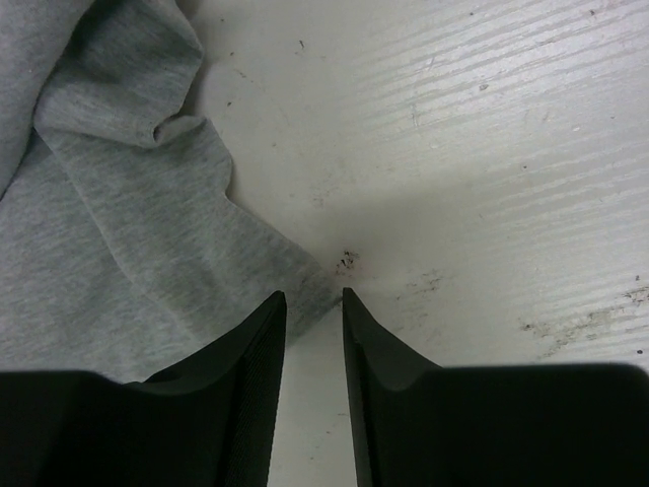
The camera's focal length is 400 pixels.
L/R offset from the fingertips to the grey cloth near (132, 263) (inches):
left by 2.7
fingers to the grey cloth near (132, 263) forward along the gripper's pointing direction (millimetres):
13
